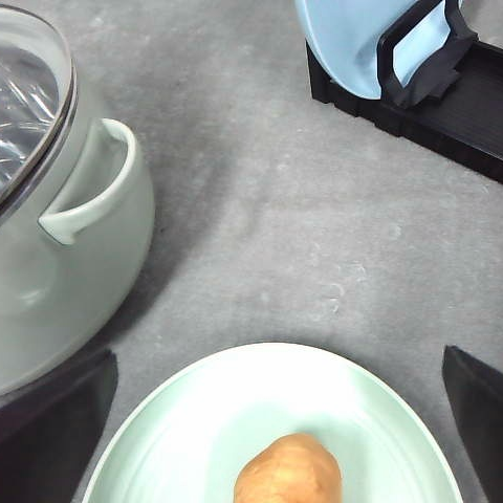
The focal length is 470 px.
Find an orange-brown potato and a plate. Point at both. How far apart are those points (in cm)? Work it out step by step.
Orange-brown potato: at (296, 471), depth ≈ 22.5 cm
Plate: at (181, 450), depth ≈ 28.3 cm
Gap across the image ≈ 6.7 cm
Depth gap = 28.3 − 22.5 = 5.8 cm
Straight-line distance = √(gap across the image² + depth gap²) = √(6.7² + 5.8²) = 8.9 cm
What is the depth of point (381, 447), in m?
0.268
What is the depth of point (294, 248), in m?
0.352
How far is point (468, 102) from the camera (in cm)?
39.3
